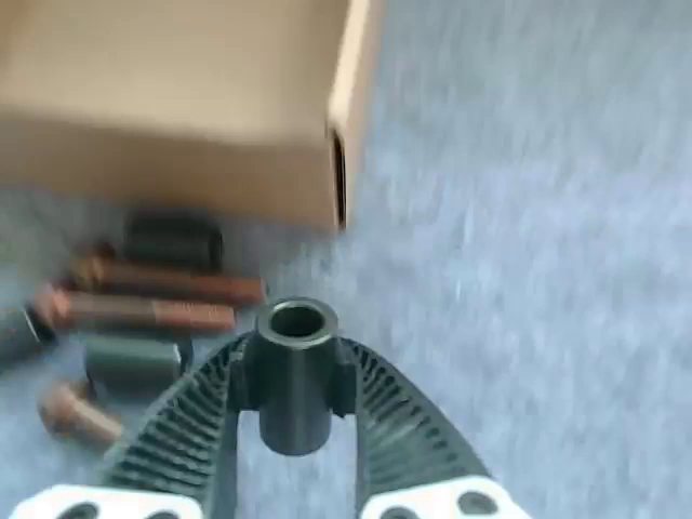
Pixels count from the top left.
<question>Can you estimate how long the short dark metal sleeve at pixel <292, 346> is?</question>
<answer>~3.8 cm.</answer>
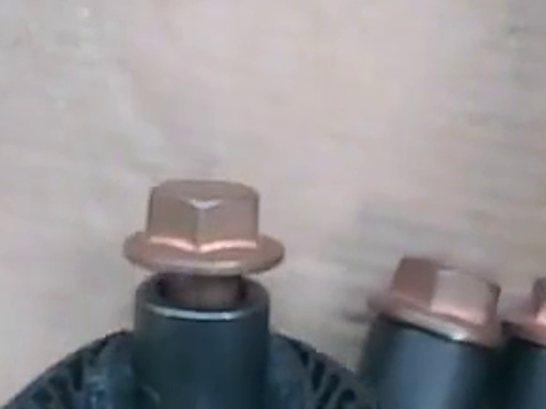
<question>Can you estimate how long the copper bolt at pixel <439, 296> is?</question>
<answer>~1.7 cm.</answer>
